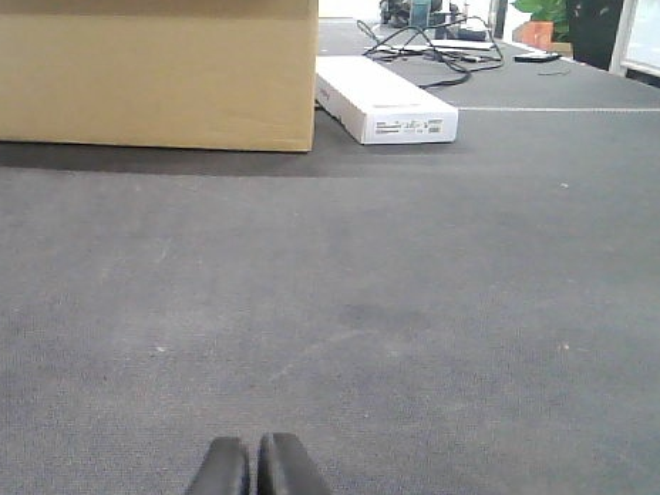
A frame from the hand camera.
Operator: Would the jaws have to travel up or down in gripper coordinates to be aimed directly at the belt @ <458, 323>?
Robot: down
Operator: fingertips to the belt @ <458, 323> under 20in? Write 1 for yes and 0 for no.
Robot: 1
